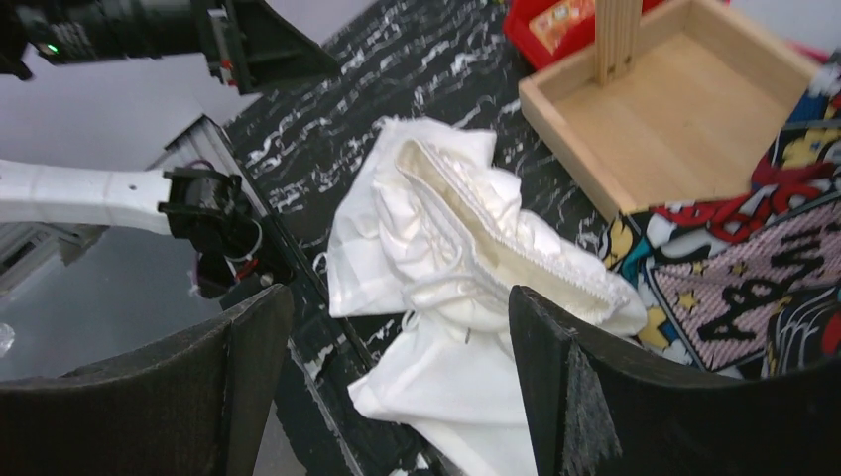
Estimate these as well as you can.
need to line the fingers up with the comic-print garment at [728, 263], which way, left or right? Hmm, right.
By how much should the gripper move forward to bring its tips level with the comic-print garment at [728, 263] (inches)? Something like 4.9 in.
